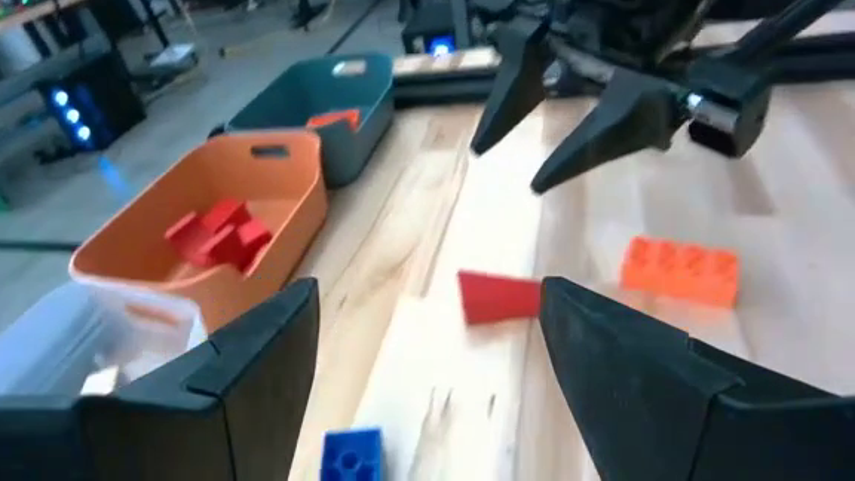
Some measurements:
**Using only one horizontal arrow key, which one, left or right, walks a crosshair from the blue block at (352, 459) onto the red block at (500, 297)?
a. right
b. left**
a

**If the photo were a map with north at the top, would the blue block at (352, 459) be north of the red block at (500, 297)?
a. no
b. yes**
a

**Someone named the side of the red block at (500, 297) that the blue block at (352, 459) is on and got it right. Which side did they name, left or right?
a. left
b. right**
a

**Suppose the orange studded block at (674, 270) stays put and the gripper edges right from the camera's view. Does the gap between them shrink?
a. yes
b. no**
a

